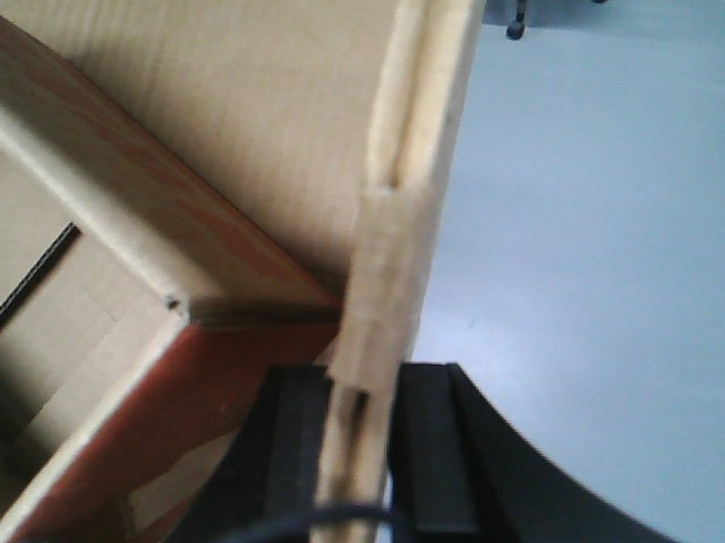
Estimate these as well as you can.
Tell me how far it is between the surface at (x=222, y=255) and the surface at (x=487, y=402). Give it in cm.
9.9
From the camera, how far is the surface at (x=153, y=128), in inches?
10.5
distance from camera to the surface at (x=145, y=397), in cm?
13.3
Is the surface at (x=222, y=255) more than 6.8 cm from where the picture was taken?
Yep
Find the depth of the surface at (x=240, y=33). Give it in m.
0.268
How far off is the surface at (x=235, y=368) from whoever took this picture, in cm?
16.4
